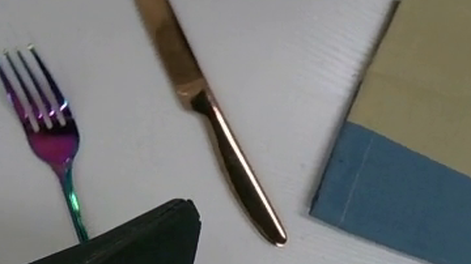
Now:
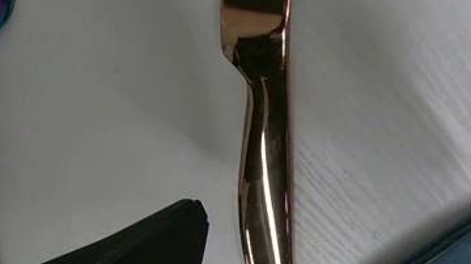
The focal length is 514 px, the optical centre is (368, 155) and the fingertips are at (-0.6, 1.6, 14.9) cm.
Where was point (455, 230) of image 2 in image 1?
[334, 137]
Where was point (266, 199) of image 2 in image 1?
[243, 169]
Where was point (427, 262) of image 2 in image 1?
[330, 157]
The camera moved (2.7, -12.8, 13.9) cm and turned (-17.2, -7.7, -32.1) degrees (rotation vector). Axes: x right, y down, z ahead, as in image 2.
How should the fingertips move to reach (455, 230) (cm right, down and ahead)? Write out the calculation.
Match in image 1: (334, 137)
Lens distortion: small
Without the rotation = (334, 137) rotated by (17.2, 7.7, 32.1) degrees = (460, -13)
Shift in y = -13 - 230 = -243 px
Pixels from centre = -13 - 155 = -168 px
Depth = (focal length * move down - pixels from centre * move ahead) / shift = (514 * (-12.8) - (-168) * 13.9) / (-243) = (-6579.2 - (-2335.2)) / (-243) = -4244 / (-243) = 17.5 cm
Right of the camera = (x - centre x) * depth / focal length = (455 - 368) * 17.5 / 514 = 3.0 cm
Down from the camera = (y - centre y) * depth / focal length = (230 - 155) * 17.5 / 514 = 2.6 cm
From the fingertips = (right, down, depth) - fingertips = (3.0, 2.6, 17.5) - (-0.6, 1.6, 14.9) = (3.6, 1.0, 2.6) cm
Would the fingertips close on that exact spot? no
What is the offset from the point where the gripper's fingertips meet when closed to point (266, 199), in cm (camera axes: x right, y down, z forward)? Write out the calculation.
Match in image 1: (243, 169)
Lens distortion: small
Without the rotation = (243, 169) rotated by (17.2, 7.7, 32.1) degrees = (362, -33)
Shift in y = -33 - 199 = -232 px
Pixels from centre = -33 - 155 = -188 px
Depth = (focal length * move down - pixels from centre * move ahead) / shift = (514 * (-12.8) - (-188) * 13.9) / (-232) = (-6579.2 - (-2613.2)) / (-232) = -3966 / (-232) = 17.1 cm
Right of the camera = (x - centre x) * depth / focal length = (266 - 368) * 17.1 / 514 = -3.4 cm
Down from the camera = (y - centre y) * depth / focal length = (199 - 155) * 17.1 / 514 = 1.5 cm
From the fingertips = (right, down, depth) - fingertips = (-3.4, 1.5, 17.1) - (-0.6, 1.6, 14.9) = (-2.8, -0.1, 2.2) cm
Would the fingertips close on that exact spot? maybe
